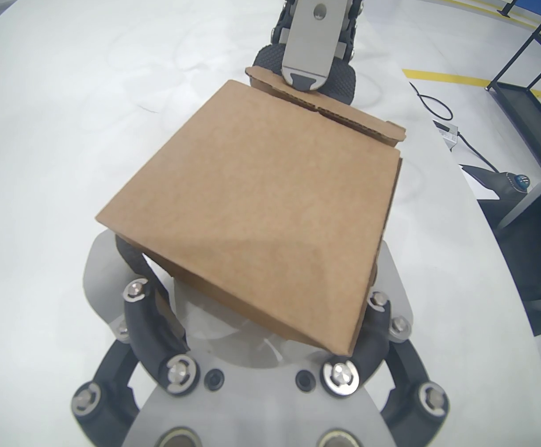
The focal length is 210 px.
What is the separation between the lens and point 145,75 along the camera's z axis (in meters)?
0.202

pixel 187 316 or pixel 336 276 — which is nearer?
pixel 336 276

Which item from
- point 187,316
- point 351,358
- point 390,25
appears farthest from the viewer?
point 390,25

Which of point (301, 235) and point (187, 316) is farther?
point (187, 316)

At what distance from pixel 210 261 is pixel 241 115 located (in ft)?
0.233

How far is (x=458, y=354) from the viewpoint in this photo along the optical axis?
0.126 m

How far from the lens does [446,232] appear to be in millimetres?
169

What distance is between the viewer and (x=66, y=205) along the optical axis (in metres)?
0.134

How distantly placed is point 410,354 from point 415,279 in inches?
3.43

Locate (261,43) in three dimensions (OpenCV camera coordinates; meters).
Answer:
(-0.011, -0.217, 0.252)

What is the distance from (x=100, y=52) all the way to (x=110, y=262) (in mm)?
270

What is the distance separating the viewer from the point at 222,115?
101mm

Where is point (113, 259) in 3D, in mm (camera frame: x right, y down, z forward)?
(-65, 15, 82)

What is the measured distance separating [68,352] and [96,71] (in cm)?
25.2

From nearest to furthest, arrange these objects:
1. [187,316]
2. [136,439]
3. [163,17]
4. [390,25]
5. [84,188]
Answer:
[136,439], [187,316], [84,188], [163,17], [390,25]

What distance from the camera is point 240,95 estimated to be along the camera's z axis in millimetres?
107

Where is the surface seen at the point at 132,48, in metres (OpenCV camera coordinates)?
(-0.152, -0.193, 0.219)

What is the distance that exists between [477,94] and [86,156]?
216.4cm

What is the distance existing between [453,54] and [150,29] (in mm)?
2424

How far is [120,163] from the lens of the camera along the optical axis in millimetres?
154

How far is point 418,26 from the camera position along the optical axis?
5.939 ft

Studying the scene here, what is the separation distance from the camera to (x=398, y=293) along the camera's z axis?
0.299 ft
